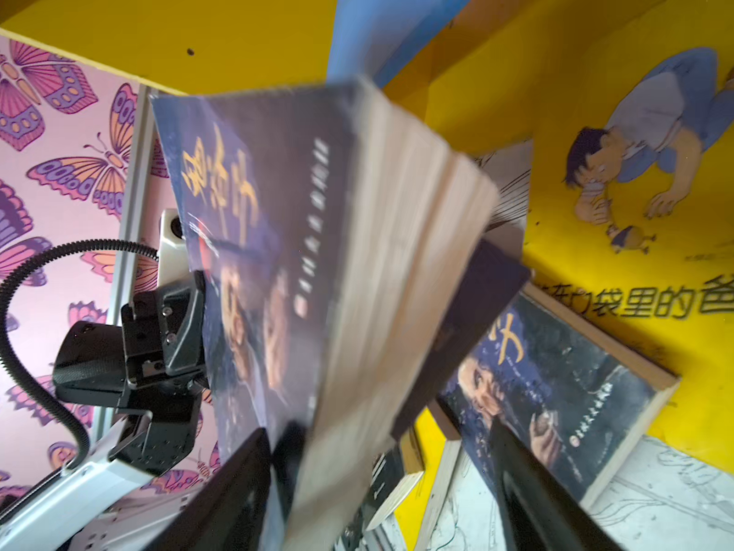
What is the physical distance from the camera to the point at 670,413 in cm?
14.6

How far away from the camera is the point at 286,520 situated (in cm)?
9.4

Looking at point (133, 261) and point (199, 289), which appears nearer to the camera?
point (199, 289)

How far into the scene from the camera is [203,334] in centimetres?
23.0

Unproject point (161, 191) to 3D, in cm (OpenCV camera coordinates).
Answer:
(-40.8, -15.8, 63.1)

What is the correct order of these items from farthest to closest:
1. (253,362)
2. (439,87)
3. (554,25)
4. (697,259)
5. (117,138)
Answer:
(117,138), (439,87), (554,25), (697,259), (253,362)

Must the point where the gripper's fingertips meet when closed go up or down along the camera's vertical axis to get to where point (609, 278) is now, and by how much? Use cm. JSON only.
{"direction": "up", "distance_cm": 4.7}

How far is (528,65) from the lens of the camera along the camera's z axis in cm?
25.3

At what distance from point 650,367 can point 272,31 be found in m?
0.40

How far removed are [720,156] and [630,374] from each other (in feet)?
0.34

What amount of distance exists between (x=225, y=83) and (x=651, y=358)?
38.4 centimetres

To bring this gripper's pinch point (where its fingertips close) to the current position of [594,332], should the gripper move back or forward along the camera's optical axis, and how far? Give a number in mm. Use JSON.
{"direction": "forward", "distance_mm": 73}

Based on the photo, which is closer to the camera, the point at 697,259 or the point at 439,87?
the point at 697,259

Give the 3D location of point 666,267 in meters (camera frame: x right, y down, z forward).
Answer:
(0.151, -0.004, 0.150)

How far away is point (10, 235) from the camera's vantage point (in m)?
0.57

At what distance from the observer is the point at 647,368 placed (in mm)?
146

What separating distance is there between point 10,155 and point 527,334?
0.83 meters

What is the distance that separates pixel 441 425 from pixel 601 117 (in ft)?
0.81

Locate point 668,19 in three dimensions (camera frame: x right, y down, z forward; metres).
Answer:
(0.158, -0.125, 0.153)

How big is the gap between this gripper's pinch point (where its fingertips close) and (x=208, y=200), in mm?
131

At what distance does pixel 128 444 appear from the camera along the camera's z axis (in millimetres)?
321

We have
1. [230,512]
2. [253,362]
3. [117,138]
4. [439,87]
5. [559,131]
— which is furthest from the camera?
[117,138]

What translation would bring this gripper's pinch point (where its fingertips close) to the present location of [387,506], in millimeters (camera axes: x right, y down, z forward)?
(20, 178, 234)

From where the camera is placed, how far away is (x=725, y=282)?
131mm

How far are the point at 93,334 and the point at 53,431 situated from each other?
540mm

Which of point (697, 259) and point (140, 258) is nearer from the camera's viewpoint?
point (697, 259)

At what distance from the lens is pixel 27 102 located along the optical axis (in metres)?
0.55
